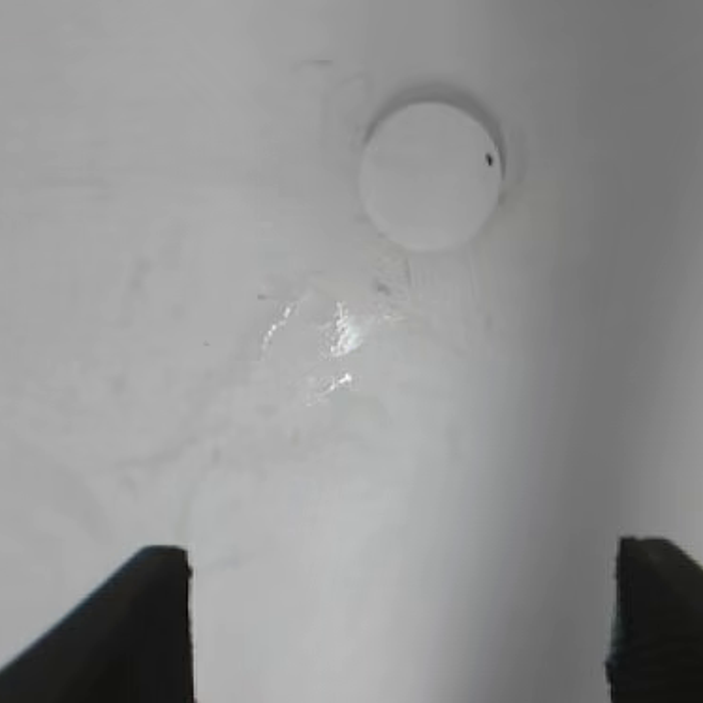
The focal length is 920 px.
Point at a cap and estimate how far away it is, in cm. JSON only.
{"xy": [435, 173], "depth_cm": 25.3}
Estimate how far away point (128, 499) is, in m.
0.291
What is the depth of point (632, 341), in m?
0.266
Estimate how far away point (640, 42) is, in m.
0.243
